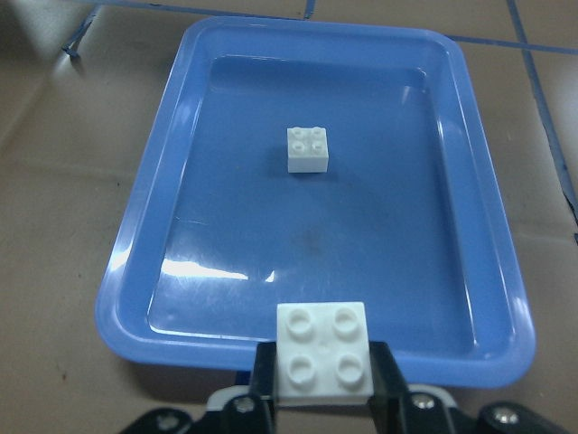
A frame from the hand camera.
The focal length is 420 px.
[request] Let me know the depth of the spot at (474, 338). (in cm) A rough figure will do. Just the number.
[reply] 27
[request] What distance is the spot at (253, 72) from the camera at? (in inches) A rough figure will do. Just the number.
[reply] 17
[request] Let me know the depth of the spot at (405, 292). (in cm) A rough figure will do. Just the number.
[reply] 29
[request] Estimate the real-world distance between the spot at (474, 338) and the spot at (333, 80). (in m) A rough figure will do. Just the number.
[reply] 0.27
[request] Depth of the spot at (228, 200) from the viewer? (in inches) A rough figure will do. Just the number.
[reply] 13
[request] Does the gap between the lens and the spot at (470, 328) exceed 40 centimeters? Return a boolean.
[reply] false
